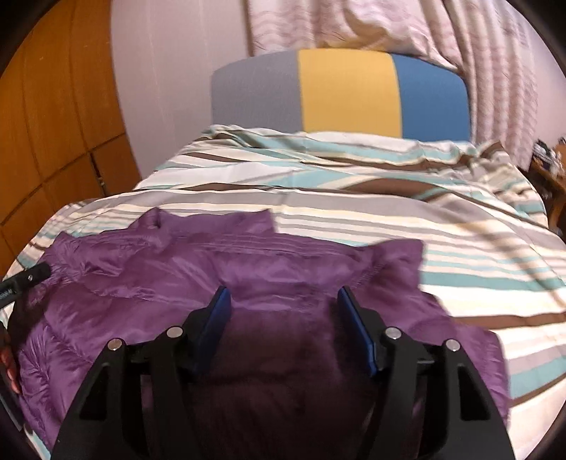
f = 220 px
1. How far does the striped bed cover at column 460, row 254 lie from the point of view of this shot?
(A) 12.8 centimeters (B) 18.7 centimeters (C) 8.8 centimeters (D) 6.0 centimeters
B
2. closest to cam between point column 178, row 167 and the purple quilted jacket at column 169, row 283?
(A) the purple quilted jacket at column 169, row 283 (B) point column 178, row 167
A
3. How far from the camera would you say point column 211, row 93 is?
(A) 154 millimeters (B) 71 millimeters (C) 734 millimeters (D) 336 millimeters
C
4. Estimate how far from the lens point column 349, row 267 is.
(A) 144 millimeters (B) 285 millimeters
A
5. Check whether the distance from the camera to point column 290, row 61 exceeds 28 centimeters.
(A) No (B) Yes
B
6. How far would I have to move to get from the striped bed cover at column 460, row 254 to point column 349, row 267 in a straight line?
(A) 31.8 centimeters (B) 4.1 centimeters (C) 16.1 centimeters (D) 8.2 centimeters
C
